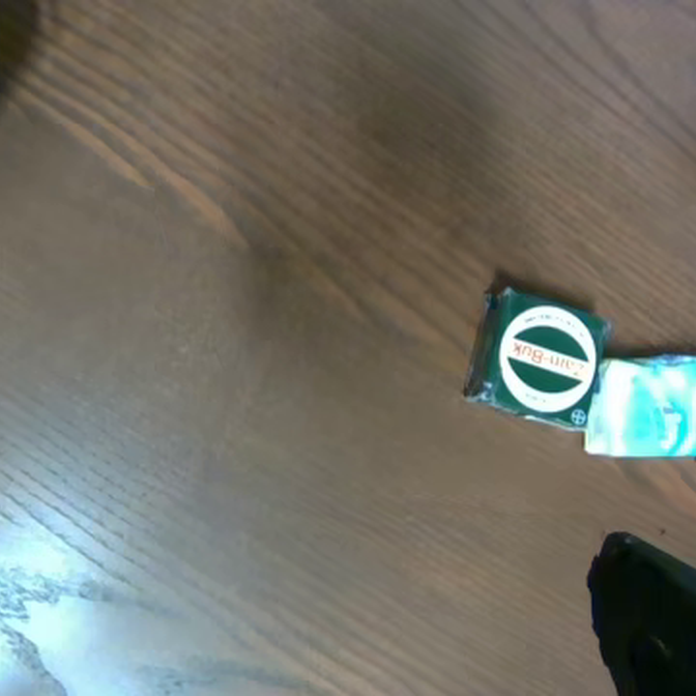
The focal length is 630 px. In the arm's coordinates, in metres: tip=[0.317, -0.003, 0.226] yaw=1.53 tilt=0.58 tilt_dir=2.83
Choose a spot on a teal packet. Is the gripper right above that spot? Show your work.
Teal packet: at (658, 416)
Going straight down, the gripper lands at: (201, 459)
Gap right in the picture ≈ 0.238 m
Gap up in the picture ≈ 0.025 m
Picture right, in the arm's axes = (cos(yaw), sin(yaw)) = (cos(1.53), sin(1.53)) = (0.041, 0.999)
Picture up, in the arm's axes = (-sin(yaw), cos(yaw)) = (-0.999, 0.041)
Move = gap right * picture right + gap up * picture up = 0.238 * (0.041, 0.999) + 0.025 * (-0.999, 0.041) = (-0.015, 0.239) m
New position = tip + move = (0.317, -0.003) + (-0.015, 0.239) = (0.302, 0.236) m
Distance to move = sqrt((-0.015)^2 + 0.239^2) = 0.239 m
Lined up (within 0.02 m)? 0.239 >= 0.02, so no
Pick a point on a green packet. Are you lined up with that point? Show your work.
Green packet: at (538, 348)
Going straight down, the gripper lands at: (201, 459)
Gap right in the picture ≈ 0.173 m
Gap up in the picture ≈ 0.059 m
Picture right, in the arm's axes = (cos(yaw), sin(yaw)) = (cos(1.53), sin(1.53)) = (0.041, 0.999)
Picture up, in the arm's axes = (-sin(yaw), cos(yaw)) = (-0.999, 0.041)
Move = gap right * picture right + gap up * picture up = 0.173 * (0.041, 0.999) + 0.059 * (-0.999, 0.041) = (-0.052, 0.175) m
New position = tip + move = (0.317, -0.003) + (-0.052, 0.175) = (0.265, 0.172) m
Distance to move = sqrt((-0.052)^2 + 0.175^2) = 0.183 m
Lined up (within 0.02 m)? 0.183 >= 0.02, so no
